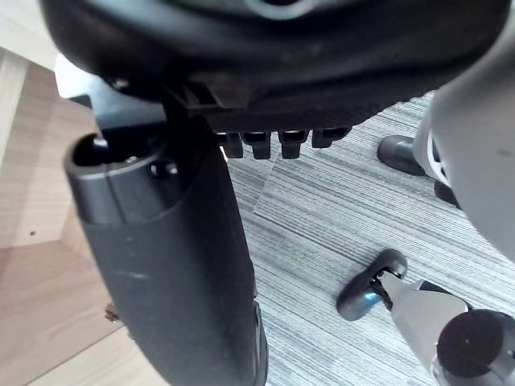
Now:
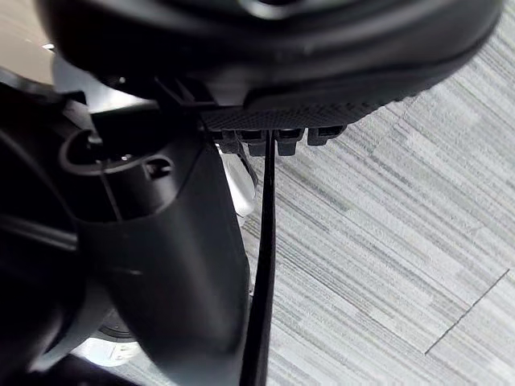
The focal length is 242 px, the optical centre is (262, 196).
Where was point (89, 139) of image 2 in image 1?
on the gripper
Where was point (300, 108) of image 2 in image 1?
on the gripper
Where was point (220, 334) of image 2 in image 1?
moved
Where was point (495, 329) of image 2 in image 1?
out of view
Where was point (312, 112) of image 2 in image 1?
on the gripper
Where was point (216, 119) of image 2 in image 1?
on the gripper
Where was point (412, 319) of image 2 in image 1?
out of view
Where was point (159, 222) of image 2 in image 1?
on the gripper
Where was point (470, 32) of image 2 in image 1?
on the gripper
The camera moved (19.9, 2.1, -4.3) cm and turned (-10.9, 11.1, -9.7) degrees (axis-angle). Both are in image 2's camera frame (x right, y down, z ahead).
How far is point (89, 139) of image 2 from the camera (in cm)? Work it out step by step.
In image 1: it moves with the camera, so can't triangulate
Estimated depth ≈ 5.1 cm
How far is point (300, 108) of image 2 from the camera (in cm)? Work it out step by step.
In image 1: it moves with the camera, so can't triangulate
Estimated depth ≈ 6.1 cm
